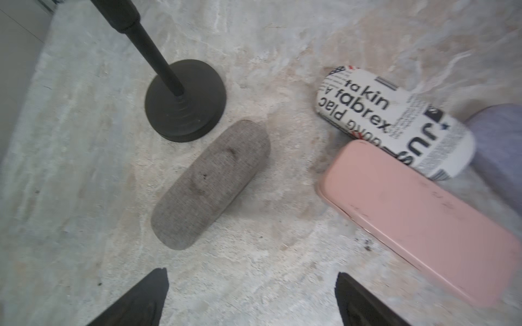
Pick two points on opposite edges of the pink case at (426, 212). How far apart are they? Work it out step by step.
Actual size: about 6.9 cm
Edge pixels: (399, 254), (442, 189)
Apparent size = sqrt((442 - 399)^2 + (254 - 189)^2) = 78 px
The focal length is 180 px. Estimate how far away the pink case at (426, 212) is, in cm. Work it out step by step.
Depth = focal length * actual size / apparent size = 180 * 6.9 / 78 = 15.9 cm
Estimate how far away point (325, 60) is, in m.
0.245
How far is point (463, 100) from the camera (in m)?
0.212
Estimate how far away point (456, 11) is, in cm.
23.8
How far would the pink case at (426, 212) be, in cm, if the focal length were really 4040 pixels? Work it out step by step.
Depth = focal length * actual size / apparent size = 4040 * 6.9 / 78 = 357.4 cm
